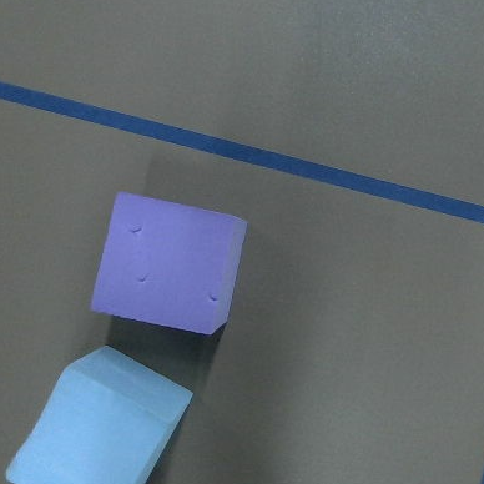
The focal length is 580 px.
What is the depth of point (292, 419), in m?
0.340
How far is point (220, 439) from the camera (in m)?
0.339
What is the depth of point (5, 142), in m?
0.347
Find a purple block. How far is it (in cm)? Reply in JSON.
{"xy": [167, 278], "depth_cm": 28.5}
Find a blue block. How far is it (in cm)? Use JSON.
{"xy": [102, 443], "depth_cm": 27.4}
